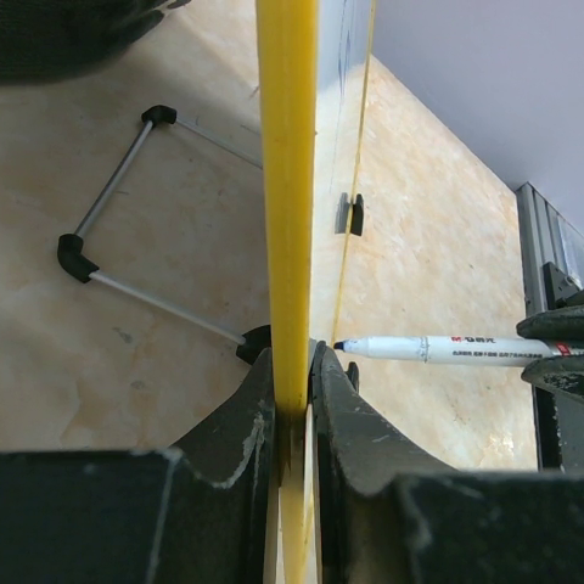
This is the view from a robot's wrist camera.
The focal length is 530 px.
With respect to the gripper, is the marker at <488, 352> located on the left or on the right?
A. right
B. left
A. right
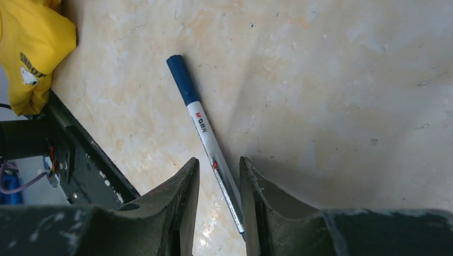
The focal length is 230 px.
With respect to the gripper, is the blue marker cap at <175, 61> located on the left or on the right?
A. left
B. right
A. left
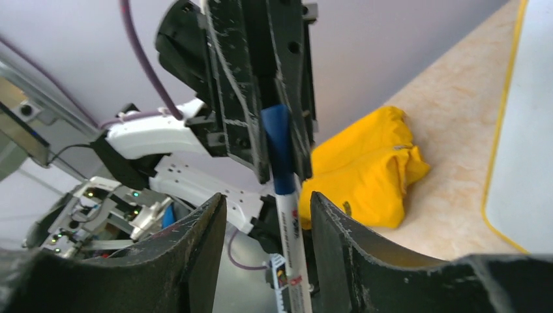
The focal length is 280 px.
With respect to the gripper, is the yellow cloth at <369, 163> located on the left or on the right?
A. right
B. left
A. right
